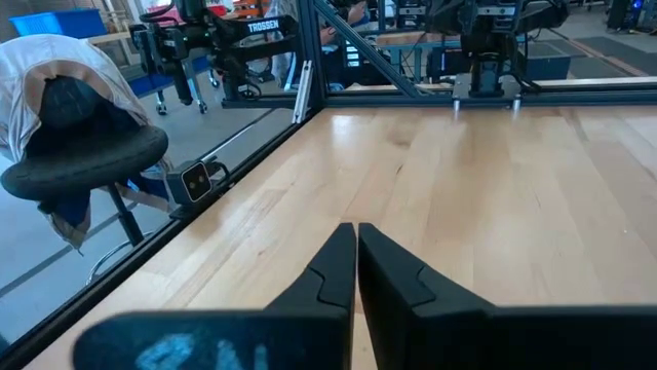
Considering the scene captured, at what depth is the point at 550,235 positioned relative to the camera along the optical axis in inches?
12.60

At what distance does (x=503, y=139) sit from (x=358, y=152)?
9.00 inches

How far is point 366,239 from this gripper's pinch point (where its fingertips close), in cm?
1.2

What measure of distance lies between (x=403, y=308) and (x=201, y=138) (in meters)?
3.475

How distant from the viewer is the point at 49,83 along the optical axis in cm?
97.1

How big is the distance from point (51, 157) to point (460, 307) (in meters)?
1.301

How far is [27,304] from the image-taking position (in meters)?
1.339

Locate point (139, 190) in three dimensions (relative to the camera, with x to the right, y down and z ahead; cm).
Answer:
(-67.8, 1.8, 119.6)

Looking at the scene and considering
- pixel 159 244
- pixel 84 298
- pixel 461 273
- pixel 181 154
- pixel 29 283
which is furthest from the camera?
pixel 181 154

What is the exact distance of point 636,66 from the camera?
9.979 feet

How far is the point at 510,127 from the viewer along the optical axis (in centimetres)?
55.6

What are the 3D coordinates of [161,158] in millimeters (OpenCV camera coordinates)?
(-548, -89, 1100)

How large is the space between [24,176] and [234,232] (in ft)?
2.986

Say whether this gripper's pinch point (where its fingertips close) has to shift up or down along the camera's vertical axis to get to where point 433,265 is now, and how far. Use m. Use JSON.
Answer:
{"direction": "down", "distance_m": 0.055}

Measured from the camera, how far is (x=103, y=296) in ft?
1.083

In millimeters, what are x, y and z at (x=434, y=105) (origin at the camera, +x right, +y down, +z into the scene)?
(228, -171, 708)

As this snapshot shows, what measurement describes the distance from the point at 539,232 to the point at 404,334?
0.322 metres

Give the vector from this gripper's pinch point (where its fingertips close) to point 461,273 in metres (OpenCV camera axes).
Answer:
(0.107, 0.059, 0.183)

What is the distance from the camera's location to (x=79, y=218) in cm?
110.9

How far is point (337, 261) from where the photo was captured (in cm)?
7.6

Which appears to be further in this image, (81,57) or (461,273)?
(81,57)

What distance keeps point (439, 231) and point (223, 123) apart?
3.614 meters

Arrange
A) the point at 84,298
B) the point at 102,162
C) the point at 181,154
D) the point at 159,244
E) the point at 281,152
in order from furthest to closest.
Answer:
the point at 181,154 → the point at 102,162 → the point at 281,152 → the point at 159,244 → the point at 84,298

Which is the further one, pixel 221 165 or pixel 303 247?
pixel 221 165

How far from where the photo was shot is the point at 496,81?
0.646 meters

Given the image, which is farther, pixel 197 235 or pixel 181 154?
pixel 181 154

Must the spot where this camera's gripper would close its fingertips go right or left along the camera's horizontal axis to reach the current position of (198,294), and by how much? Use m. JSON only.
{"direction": "left", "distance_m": 0.131}
